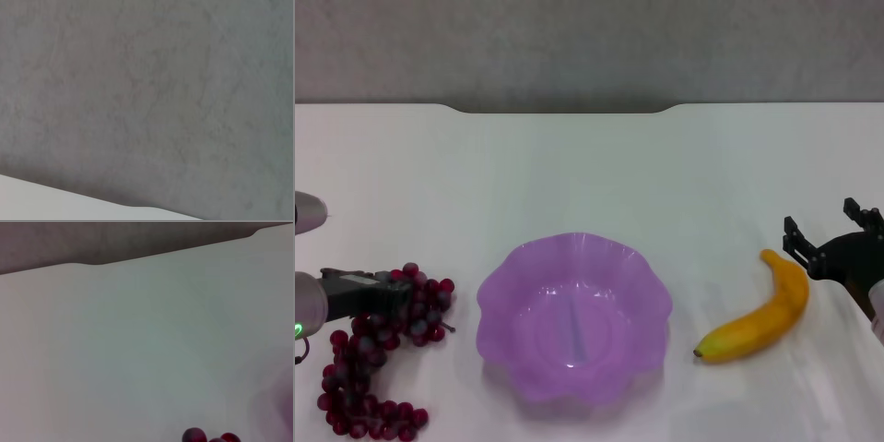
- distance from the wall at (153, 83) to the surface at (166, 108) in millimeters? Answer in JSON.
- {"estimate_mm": 46}
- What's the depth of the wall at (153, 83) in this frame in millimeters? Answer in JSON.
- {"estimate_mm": 561}
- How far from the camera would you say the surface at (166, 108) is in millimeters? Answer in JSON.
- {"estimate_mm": 559}
